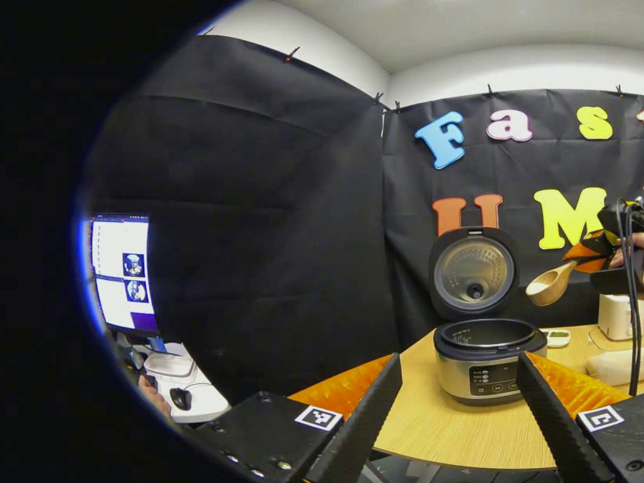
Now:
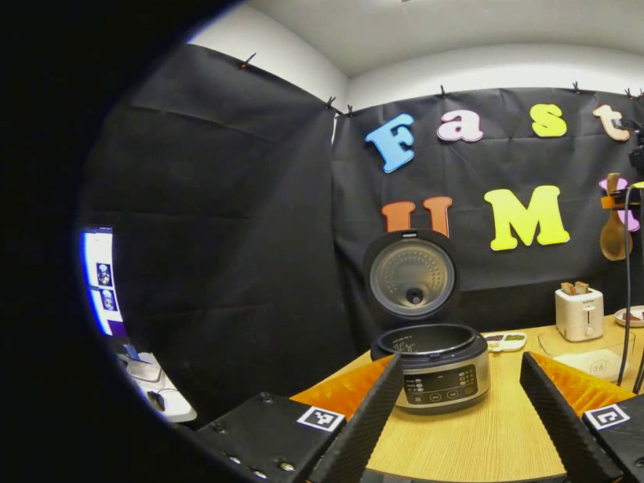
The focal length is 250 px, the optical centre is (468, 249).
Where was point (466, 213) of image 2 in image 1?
[516, 211]
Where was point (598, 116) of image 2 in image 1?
[642, 120]
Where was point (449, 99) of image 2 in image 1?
[496, 98]
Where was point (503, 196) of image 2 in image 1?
[552, 196]
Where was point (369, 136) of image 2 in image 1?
[419, 133]
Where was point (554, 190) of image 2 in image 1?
[601, 192]
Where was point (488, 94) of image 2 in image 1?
[535, 95]
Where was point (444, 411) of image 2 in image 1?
[500, 402]
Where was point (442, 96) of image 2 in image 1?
[489, 95]
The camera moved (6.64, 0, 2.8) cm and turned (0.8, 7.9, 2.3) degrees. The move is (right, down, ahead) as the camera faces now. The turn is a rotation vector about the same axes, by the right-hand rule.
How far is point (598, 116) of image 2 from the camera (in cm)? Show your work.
Same point in image 1: (642, 120)
Lens distortion: too large to triangulate
Depth ≈ 100.5 cm
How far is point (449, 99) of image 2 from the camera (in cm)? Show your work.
Same point in image 1: (496, 98)
Lens distortion: too large to triangulate
Depth ≈ 111.3 cm
